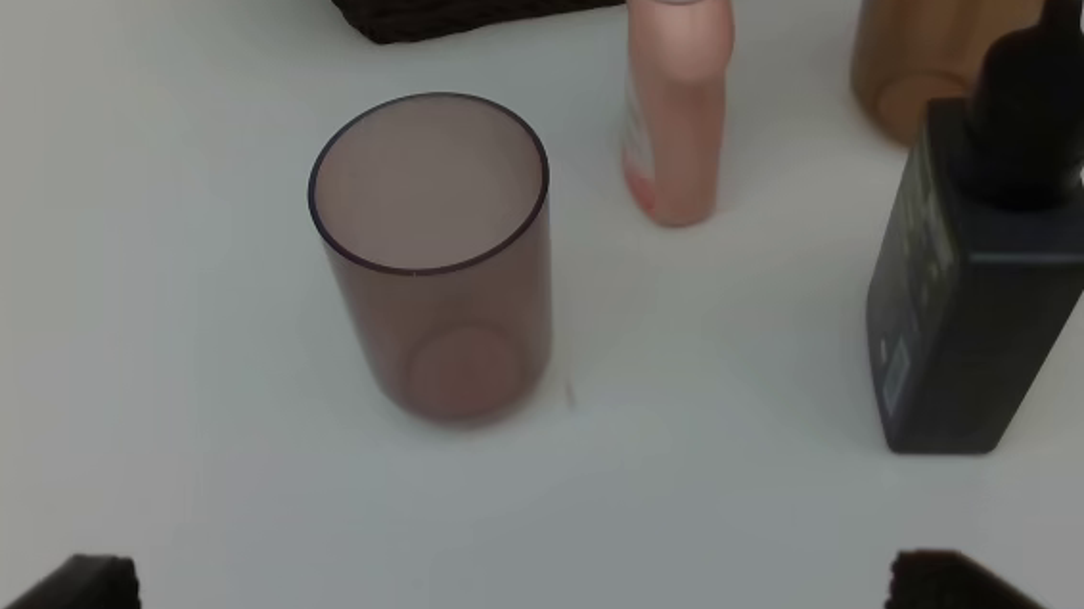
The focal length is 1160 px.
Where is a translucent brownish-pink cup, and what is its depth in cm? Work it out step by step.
Position in the image: (429, 184)
Edge pixels: (331, 259), (549, 255)
Apparent size = sqrt((549 - 331)^2 + (259 - 255)^2) = 218 px
Physical size ≈ 6.7 cm
Distance from the camera = focal length * physical size / apparent size = 1160 * 6.7 / 218 = 35.7 cm
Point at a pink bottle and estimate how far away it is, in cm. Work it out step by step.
Position in the image: (682, 23)
Edge pixels: (629, 58), (728, 60)
Apparent size = sqrt((728 - 629)^2 + (60 - 58)^2) = 99 px
Physical size ≈ 3.3 cm
Distance from the camera = focal length * physical size / apparent size = 1160 * 3.3 / 99 = 38.7 cm
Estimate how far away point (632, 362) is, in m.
0.423
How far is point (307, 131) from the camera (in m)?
0.496
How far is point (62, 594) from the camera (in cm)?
9.7
